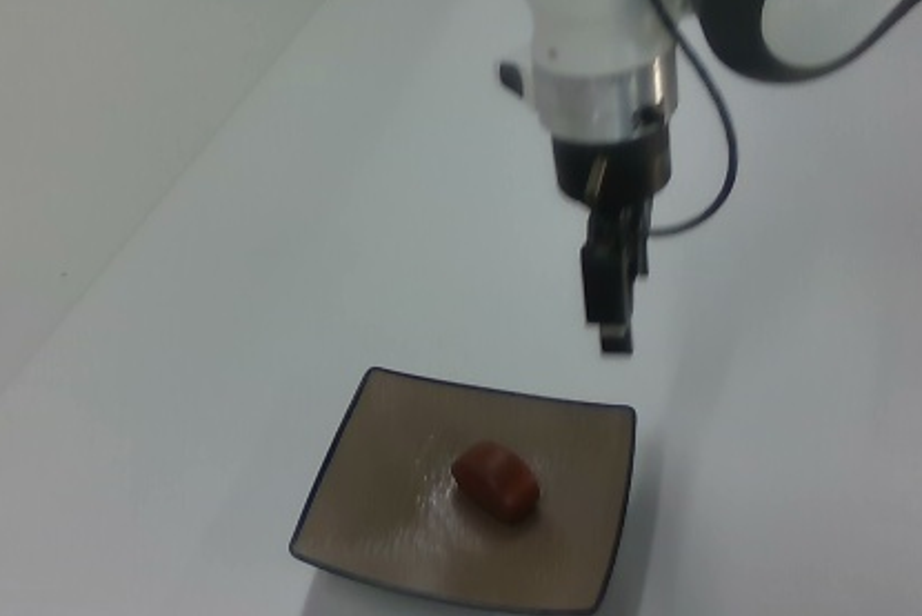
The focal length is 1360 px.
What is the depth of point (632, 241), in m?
0.899
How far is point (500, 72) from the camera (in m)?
0.913
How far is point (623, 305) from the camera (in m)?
0.876
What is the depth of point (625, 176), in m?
0.859
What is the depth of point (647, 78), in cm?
81.5
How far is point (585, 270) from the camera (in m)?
0.871
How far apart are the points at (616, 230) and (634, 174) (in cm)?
4.1
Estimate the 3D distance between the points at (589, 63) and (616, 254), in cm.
12.8
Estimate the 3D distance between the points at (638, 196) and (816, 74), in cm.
15.8
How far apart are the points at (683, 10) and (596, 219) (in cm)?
14.4
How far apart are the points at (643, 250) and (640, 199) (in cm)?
12.1
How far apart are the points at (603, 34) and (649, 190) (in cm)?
12.1
